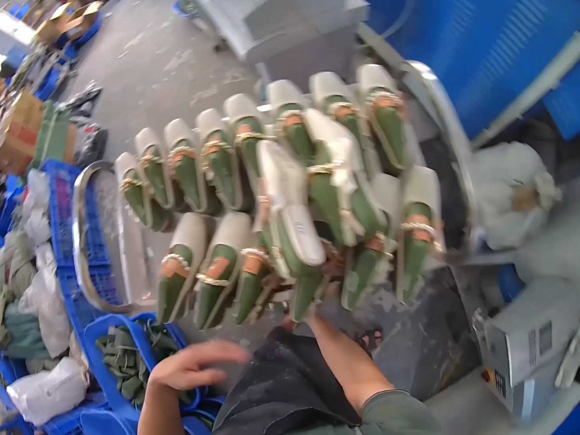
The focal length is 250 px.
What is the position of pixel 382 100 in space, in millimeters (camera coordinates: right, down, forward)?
(183, -227, 419)

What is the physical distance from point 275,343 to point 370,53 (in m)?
1.63

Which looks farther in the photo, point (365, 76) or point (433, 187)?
point (365, 76)

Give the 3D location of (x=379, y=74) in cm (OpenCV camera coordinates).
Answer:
(20.3, -31.4, 45.4)

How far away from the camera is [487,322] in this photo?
53.8 centimetres

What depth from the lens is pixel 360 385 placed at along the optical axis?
0.35 m

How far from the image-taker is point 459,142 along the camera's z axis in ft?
1.01

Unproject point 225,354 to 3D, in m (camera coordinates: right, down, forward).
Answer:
(-0.089, 0.196, 0.303)

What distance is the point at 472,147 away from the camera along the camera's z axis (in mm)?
759

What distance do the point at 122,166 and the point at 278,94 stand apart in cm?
45.0

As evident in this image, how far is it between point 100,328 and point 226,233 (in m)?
1.09

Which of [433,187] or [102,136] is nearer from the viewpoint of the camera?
[433,187]

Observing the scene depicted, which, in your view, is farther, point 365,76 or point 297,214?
point 365,76

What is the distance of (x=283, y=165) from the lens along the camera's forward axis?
0.39 m

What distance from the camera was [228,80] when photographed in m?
1.31

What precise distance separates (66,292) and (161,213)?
113.5cm

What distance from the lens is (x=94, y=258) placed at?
4.088 feet

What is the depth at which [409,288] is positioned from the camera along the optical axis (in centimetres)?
37.9

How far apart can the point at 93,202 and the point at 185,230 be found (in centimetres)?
156.3

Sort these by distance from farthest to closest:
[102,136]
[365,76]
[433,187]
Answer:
[102,136] > [365,76] > [433,187]

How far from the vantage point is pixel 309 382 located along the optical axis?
0.54 m

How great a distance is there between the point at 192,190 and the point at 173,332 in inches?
35.84

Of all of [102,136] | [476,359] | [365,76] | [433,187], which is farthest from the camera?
[102,136]
